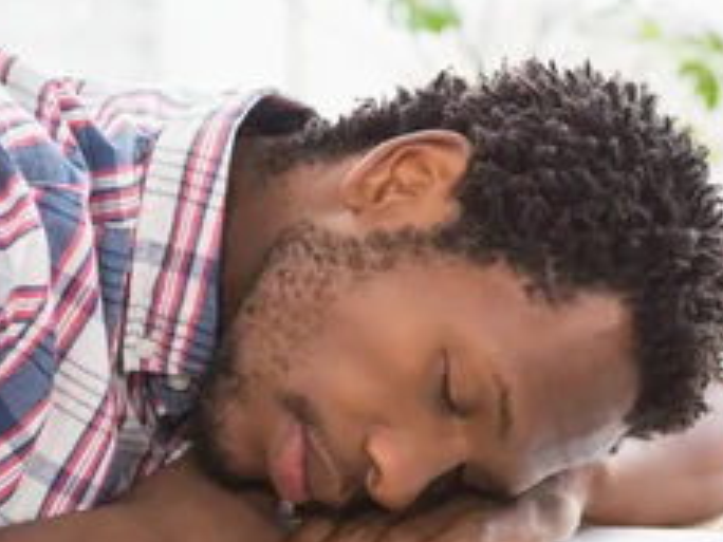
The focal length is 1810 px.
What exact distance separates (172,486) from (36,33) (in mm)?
1434

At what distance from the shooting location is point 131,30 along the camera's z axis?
259 centimetres

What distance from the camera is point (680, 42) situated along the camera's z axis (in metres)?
2.43

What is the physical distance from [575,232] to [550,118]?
0.40ft

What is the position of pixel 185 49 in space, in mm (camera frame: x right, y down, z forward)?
(-263, -331, 2742)

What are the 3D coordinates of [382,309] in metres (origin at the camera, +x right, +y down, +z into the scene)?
(0.01, 0.02, 1.02)

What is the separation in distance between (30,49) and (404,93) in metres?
1.17

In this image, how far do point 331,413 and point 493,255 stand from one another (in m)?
0.13

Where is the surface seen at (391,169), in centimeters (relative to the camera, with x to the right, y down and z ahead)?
(2, -6, 111)

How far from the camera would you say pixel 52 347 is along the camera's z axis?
3.36 ft

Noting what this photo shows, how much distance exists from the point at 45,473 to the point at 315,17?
2.10 meters

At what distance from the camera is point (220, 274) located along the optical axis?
44.4 inches

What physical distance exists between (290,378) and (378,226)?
105mm

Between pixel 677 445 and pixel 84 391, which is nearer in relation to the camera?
pixel 84 391

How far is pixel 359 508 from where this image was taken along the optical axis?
42.0 inches

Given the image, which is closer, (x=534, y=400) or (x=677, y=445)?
(x=534, y=400)

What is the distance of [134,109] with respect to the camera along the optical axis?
1229 mm

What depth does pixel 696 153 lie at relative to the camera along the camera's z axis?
1.14m

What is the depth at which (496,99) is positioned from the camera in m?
1.18

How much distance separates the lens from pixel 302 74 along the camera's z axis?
3.08 m
